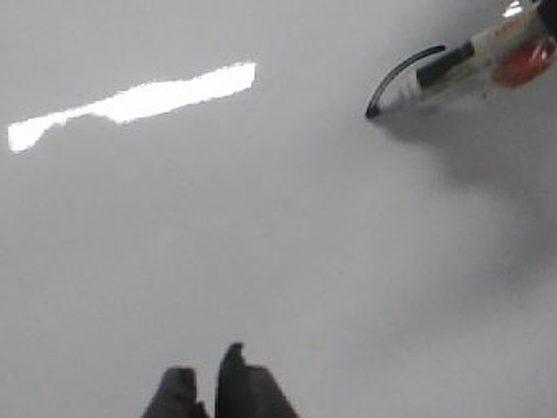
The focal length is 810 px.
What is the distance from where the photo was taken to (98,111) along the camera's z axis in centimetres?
35.9

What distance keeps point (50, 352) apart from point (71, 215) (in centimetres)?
6.2

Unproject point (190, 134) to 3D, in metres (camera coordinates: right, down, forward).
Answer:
(-0.041, -0.035, 0.375)

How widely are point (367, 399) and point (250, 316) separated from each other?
0.252 ft

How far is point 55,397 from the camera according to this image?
35.6 cm

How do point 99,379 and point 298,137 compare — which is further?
point 298,137

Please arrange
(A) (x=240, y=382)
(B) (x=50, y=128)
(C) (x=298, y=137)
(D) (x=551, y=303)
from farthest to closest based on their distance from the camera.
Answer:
1. (D) (x=551, y=303)
2. (C) (x=298, y=137)
3. (B) (x=50, y=128)
4. (A) (x=240, y=382)

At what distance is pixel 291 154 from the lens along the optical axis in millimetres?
393

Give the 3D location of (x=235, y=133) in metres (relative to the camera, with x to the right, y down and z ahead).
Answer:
(-0.020, -0.036, 0.383)

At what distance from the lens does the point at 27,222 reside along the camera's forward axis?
0.349 meters

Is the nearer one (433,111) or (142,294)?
(142,294)

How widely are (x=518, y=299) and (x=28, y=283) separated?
0.253 m

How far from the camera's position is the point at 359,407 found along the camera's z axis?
0.410 metres

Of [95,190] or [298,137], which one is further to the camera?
[298,137]

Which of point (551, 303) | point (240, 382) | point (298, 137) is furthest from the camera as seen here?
point (551, 303)

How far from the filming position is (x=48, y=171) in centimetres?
35.2

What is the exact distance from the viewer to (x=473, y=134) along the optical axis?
427 millimetres

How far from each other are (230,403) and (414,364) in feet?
1.046

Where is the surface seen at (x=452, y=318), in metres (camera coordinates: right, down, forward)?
(0.090, 0.057, 0.426)

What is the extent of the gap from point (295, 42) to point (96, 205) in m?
0.123

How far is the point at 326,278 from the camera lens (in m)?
0.402

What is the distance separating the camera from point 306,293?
1.307ft
